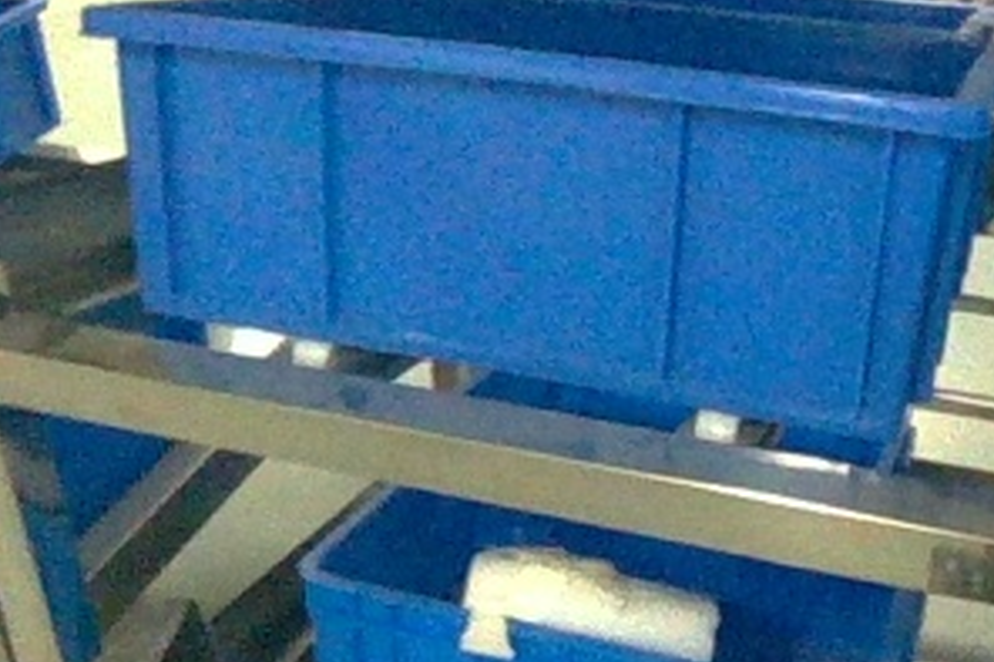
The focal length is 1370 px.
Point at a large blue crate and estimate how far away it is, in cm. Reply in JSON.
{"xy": [659, 203], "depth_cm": 65.6}
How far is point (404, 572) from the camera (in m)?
1.106
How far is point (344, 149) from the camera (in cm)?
69.8
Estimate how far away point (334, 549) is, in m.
1.005
